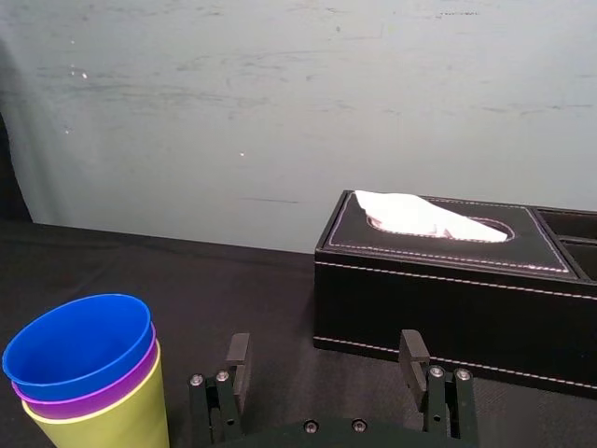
How much distance separates the camera from the spot at pixel <401, 55>? Roughly is fine.
The camera is 55 centimeters from the spot at pixel <401, 55>.
Identify whichever of the spot at pixel <578, 385> and the spot at pixel <44, 311> lies farther from the camera.
It would be the spot at pixel <44, 311>.
Which has the lower depth value, the spot at pixel <579, 315> or the spot at pixel <160, 338>?
Should be the spot at pixel <579, 315>.
Does the spot at pixel <476, 387> lie beyond 48 centimeters of the camera?
no
Distance from camera to the spot at pixel <500, 283>: does it exceed 10 centimeters?
yes
